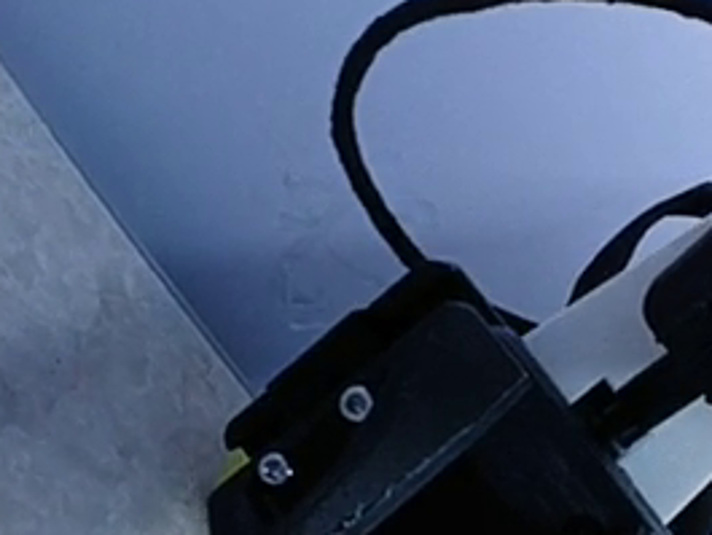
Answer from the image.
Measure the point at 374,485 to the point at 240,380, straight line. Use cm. About 59cm, straight-line.
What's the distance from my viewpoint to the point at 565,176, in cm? It's about 70cm away.
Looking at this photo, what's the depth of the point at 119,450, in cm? Roughly 55cm.
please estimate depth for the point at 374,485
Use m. The depth is 0.13m.
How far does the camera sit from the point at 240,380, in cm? Its depth is about 71cm.
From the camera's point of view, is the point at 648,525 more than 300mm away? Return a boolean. False
